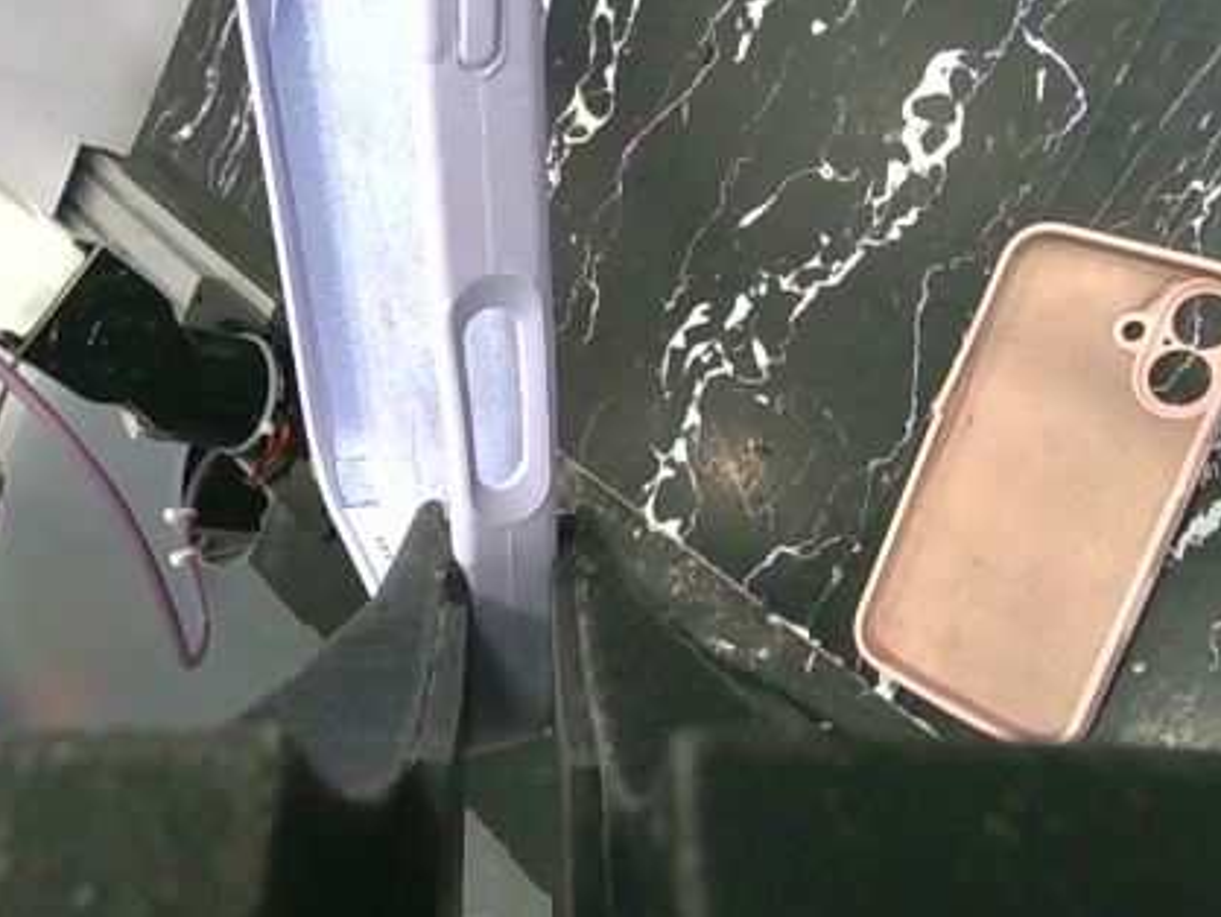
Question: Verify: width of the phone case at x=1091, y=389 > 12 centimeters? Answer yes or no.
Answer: No

